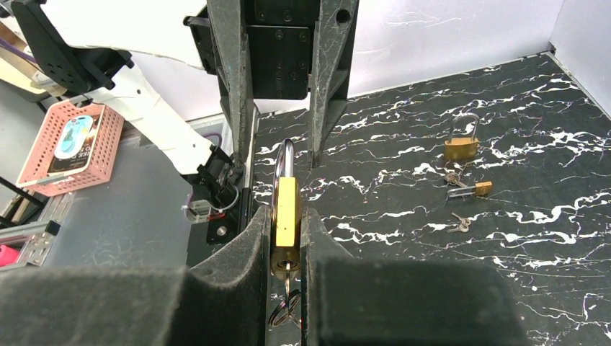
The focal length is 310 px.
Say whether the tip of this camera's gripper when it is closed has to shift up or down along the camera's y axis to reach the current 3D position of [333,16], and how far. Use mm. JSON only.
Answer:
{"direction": "up", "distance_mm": 103}

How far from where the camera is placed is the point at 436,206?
55.5 centimetres

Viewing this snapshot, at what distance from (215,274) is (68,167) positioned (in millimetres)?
968

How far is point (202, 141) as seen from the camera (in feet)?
1.81

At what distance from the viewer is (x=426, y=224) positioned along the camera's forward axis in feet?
1.77

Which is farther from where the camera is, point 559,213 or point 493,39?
point 493,39

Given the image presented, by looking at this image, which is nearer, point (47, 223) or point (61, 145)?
point (47, 223)

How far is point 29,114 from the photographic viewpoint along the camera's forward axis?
221.4 centimetres

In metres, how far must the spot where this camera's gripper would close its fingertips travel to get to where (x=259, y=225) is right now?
0.04

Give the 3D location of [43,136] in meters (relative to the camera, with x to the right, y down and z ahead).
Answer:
(-0.734, -0.111, 0.863)

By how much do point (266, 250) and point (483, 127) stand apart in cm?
66.2

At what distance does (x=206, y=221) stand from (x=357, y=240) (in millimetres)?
319

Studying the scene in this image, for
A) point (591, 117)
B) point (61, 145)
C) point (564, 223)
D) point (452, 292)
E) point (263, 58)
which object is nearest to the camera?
point (452, 292)

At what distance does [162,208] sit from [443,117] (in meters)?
0.66

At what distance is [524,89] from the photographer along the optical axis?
66.4 cm

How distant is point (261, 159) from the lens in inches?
28.79

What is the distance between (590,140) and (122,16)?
749mm

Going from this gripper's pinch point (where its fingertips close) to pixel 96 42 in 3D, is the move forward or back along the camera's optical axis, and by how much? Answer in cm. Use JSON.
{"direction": "forward", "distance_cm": 20.2}

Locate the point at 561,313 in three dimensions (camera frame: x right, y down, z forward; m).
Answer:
(0.346, 0.185, 0.418)

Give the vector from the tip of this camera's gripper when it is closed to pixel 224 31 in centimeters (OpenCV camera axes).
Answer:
(-3.5, -9.4, 1.4)

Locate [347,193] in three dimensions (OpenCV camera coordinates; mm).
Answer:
(82, 34, 617)

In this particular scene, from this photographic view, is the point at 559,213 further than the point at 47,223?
No

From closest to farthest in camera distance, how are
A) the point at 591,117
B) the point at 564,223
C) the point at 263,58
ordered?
the point at 263,58, the point at 564,223, the point at 591,117

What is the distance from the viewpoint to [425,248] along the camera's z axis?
51.6 centimetres

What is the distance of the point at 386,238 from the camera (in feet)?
1.78

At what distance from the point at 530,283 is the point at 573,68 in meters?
0.51

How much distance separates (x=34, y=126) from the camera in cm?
223.9
